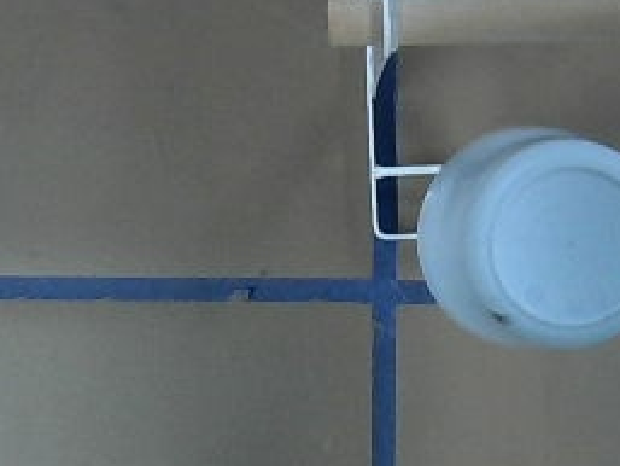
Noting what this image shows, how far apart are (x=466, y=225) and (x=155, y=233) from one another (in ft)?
0.63

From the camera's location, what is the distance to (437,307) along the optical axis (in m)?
0.47

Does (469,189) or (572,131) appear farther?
(572,131)

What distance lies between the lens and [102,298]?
47.4cm

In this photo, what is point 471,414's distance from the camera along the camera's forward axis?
468 mm

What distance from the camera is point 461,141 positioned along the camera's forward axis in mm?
462

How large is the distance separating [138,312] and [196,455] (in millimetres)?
65

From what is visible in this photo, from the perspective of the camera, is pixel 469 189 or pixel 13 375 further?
pixel 13 375

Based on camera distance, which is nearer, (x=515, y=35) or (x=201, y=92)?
(x=515, y=35)

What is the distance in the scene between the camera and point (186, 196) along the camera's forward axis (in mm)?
470

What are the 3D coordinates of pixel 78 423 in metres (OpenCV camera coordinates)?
(-0.098, 0.081, 0.477)

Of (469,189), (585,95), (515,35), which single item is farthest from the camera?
(585,95)

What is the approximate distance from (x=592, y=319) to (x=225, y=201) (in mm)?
204

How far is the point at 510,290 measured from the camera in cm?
30.4

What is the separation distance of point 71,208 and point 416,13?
0.752ft

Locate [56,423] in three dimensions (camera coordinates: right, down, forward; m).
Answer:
(-0.107, 0.081, 0.477)

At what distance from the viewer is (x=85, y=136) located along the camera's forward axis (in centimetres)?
47.1

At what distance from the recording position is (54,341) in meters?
0.48

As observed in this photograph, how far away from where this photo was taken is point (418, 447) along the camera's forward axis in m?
0.47

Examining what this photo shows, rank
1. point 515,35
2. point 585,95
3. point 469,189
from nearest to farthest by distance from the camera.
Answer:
point 515,35
point 469,189
point 585,95

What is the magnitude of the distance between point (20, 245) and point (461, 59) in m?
0.20

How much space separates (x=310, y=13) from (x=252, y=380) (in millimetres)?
153

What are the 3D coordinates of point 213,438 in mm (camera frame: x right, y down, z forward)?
(-41, 87, 474)
